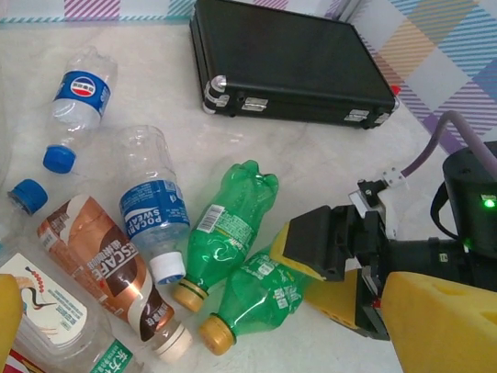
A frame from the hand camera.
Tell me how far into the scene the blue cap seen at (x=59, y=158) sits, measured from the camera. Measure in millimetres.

Its depth is about 373 mm.

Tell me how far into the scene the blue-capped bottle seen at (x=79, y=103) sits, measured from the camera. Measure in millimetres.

Its depth is about 391 mm.

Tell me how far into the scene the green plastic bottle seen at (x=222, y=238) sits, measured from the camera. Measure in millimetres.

Its depth is about 342 mm.

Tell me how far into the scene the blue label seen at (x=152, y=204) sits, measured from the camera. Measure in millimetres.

Its depth is about 337 mm.

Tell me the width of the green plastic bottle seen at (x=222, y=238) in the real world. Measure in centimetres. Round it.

Best guess: 6 cm.

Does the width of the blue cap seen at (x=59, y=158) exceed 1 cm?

Yes

